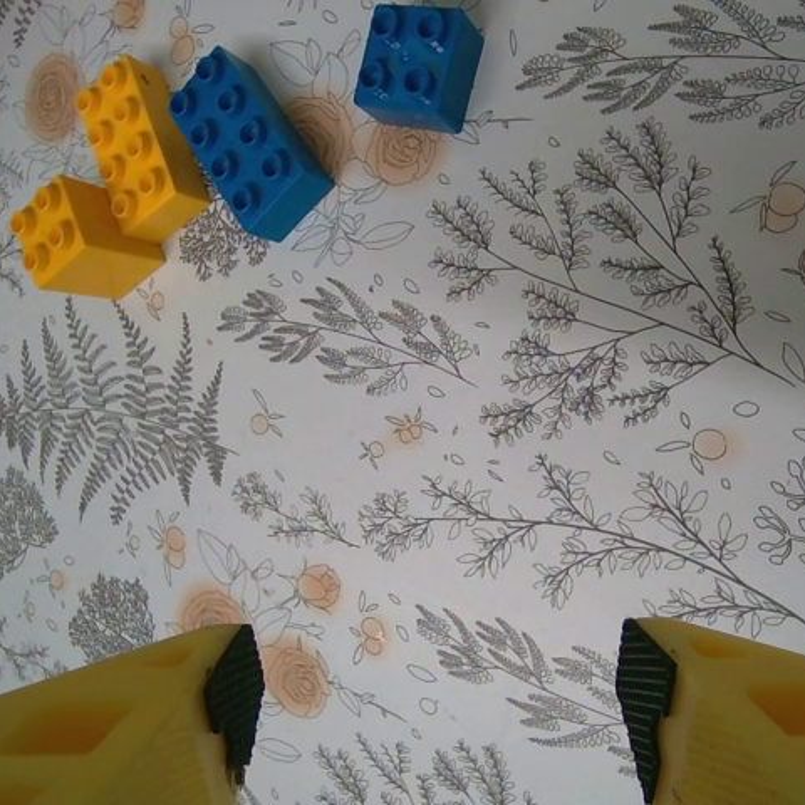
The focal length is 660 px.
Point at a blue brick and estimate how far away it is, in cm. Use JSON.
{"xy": [250, 150], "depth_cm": 22.6}
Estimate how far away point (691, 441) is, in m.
0.188
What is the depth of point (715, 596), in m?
0.186
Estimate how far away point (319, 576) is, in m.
0.243
